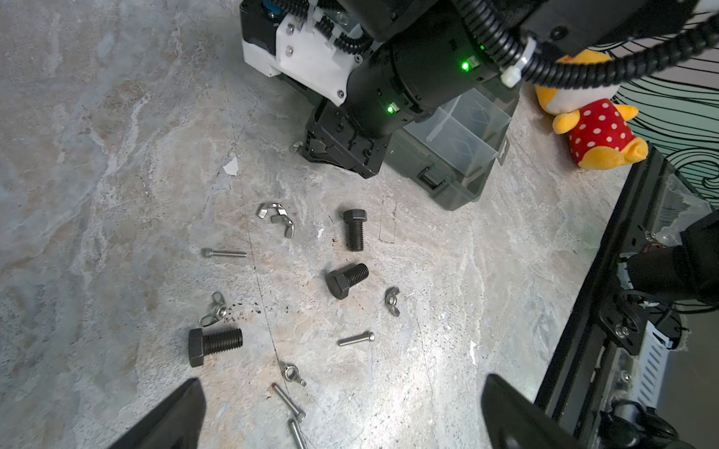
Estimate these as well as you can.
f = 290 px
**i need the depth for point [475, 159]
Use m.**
~0.354 metres

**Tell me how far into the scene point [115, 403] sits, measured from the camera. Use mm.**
~211 millimetres

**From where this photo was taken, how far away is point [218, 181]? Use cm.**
~28.8 centimetres

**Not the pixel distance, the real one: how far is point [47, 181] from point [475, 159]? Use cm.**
~42.6 centimetres

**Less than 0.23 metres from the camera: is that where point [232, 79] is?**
No

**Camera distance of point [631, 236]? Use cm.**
~45.7 centimetres

